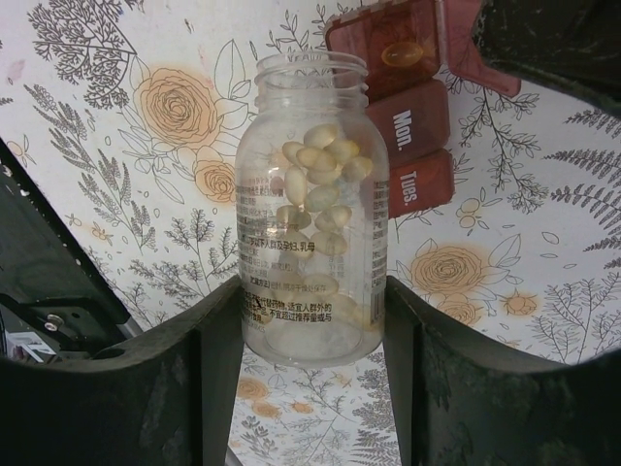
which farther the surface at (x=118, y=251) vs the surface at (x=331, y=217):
the surface at (x=118, y=251)
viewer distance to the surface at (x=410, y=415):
9.7cm
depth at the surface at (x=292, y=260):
11.0cm
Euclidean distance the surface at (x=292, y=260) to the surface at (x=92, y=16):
14.3cm
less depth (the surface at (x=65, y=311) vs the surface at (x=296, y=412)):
the surface at (x=65, y=311)
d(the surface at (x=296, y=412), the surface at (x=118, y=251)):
22.7cm
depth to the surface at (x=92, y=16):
16.0cm
